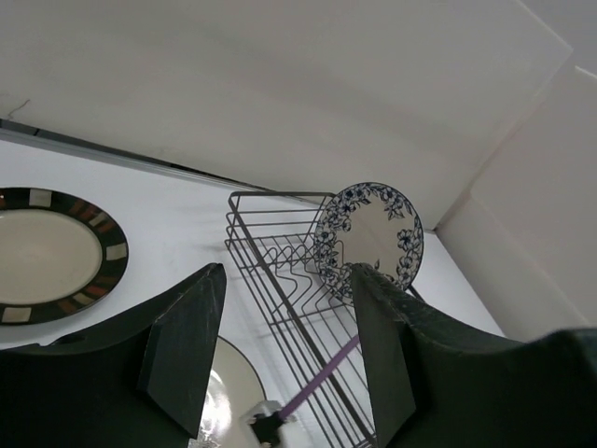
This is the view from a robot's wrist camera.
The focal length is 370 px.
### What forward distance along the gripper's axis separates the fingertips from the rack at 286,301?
5.7 inches.

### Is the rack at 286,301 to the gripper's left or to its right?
Left.

